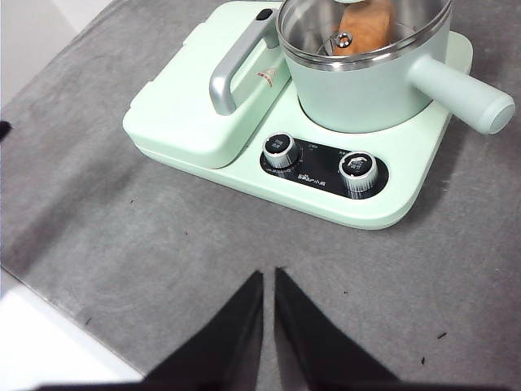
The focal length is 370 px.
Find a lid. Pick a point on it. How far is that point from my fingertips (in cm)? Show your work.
Where the fingertips would meet: pixel (270, 282), depth ≈ 12.3 cm
Lid: pixel (335, 36), depth ≈ 34.5 cm
Forward = object depth − fingertip depth = 34.5 − 12.3 = 22.2 cm
Right of the fingertips ≈ 6.3 cm
Down from the fingertips ≈ -17.8 cm
Straight-line distance = √(forward² + right² + down²) = √(22.2² + 6.3² + (-17.8)²) = 29.1 cm
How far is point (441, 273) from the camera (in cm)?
32.8
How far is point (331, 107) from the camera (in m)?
0.353
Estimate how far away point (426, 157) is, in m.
0.332
